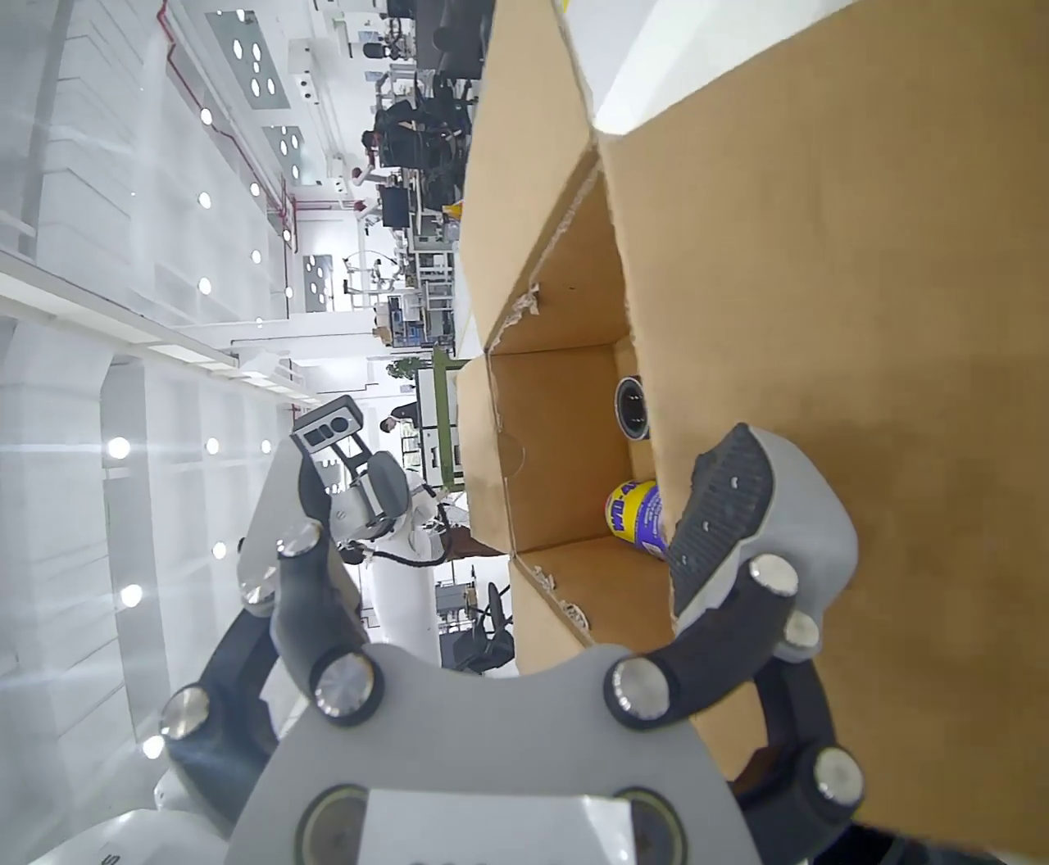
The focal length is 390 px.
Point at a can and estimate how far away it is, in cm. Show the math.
Position in the image: (632, 509)
Edge pixels: (630, 481), (637, 547)
Size in the image = √((637 - 630)² + (547 - 481)²) = 66 px
Physical size ≈ 6.0 cm
Distance from the camera = focal length × physical size / size in the image = 390 × 6.0 / 66 = 35.5 cm
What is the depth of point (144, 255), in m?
4.204
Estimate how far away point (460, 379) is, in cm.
53.7
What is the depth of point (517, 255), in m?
0.250
